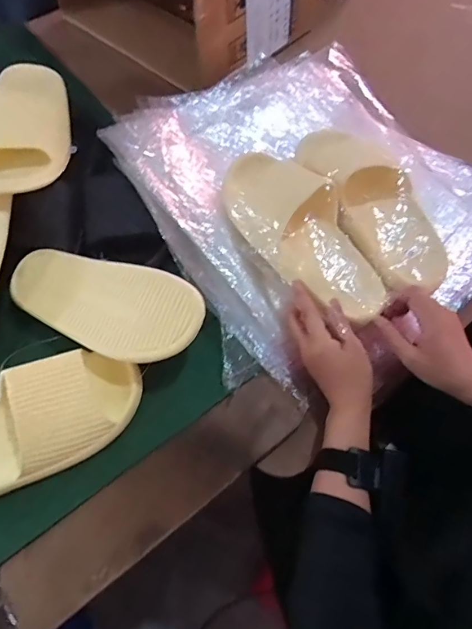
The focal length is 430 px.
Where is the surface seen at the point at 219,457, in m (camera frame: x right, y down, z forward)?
(-0.017, 0.149, 0.447)

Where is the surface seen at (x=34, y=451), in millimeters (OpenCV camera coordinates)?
(-192, 131, 414)

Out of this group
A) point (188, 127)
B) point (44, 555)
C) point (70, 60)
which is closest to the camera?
point (44, 555)

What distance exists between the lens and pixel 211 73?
68.3 cm

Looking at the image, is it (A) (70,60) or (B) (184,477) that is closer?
(B) (184,477)

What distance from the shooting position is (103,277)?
47.9 cm

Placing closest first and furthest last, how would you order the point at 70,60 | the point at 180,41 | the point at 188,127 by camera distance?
the point at 188,127 < the point at 180,41 < the point at 70,60

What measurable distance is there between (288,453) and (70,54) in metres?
0.811

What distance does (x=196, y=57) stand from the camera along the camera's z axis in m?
0.687

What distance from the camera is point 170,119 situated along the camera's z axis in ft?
1.822

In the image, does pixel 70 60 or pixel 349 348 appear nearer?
pixel 349 348

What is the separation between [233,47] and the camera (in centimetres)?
66.4

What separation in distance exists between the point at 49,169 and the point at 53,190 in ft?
0.078

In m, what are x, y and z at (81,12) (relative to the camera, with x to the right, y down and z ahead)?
(-0.286, -0.561, 0.812)

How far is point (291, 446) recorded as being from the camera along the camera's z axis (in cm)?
46.9

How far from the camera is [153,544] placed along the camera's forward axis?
1.356 ft

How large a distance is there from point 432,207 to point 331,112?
200 millimetres

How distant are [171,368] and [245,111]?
1.186 feet

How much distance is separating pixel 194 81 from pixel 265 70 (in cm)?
14.0

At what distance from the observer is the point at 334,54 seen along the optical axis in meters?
0.560

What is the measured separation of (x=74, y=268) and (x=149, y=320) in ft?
0.380

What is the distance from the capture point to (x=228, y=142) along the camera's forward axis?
0.573m

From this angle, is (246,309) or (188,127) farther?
(188,127)
